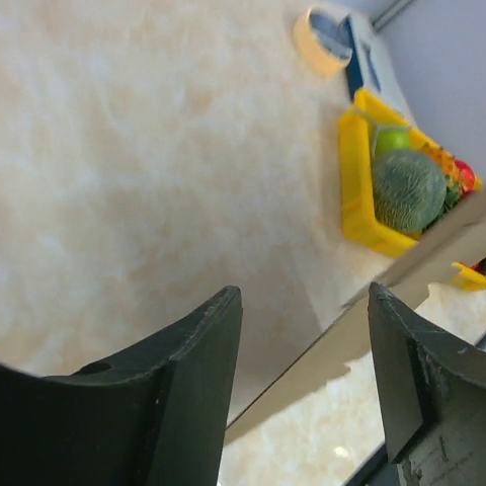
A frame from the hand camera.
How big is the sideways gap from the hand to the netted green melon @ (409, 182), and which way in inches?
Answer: right 5.3
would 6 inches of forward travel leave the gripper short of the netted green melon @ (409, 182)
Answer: yes
